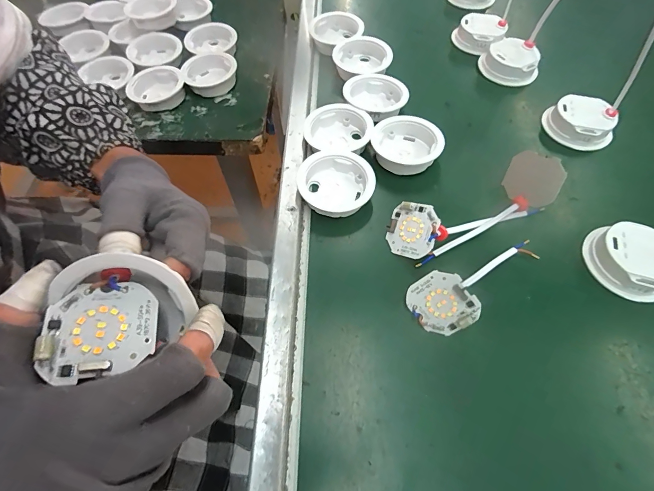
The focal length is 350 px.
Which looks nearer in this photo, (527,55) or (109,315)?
(109,315)

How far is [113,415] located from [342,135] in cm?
33.4

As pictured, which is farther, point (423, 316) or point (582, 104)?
point (582, 104)

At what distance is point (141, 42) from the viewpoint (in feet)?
1.669

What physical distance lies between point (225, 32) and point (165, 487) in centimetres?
56.7

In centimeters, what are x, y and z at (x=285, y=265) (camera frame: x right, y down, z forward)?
(-3.6, 1.7, 30.4)

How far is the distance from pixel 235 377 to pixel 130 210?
27.8 cm

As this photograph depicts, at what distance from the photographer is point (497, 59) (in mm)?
438

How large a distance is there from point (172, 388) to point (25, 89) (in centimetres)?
31.2

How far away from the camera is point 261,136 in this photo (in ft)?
1.435

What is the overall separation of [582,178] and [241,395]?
67.18 inches

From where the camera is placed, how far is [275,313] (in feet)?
0.922

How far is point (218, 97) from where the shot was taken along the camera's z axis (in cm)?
47.0

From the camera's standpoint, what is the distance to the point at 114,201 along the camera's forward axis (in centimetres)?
23.2

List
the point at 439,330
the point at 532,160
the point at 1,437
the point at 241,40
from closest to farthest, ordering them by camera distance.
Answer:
1. the point at 1,437
2. the point at 439,330
3. the point at 532,160
4. the point at 241,40

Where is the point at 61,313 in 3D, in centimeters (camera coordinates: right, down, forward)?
(-12.4, 3.2, 16.6)

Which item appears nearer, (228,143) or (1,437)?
(1,437)

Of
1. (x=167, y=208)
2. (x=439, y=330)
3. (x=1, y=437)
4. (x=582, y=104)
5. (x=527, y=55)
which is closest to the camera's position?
(x=1, y=437)

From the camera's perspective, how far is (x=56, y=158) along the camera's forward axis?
0.288 meters

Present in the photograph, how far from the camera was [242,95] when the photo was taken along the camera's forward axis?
1.557 feet

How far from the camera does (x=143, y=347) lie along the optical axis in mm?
169

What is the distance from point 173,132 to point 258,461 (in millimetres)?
378

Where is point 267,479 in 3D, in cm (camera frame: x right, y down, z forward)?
(-3.8, 14.9, 22.6)
